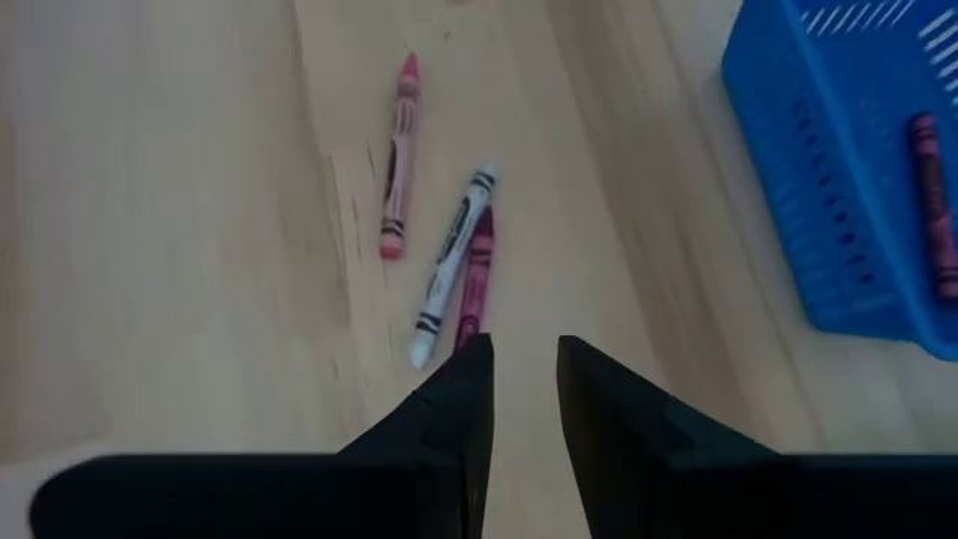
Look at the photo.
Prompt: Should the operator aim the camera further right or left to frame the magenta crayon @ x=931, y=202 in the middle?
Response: Right

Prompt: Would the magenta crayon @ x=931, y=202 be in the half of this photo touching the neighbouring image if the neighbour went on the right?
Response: Yes

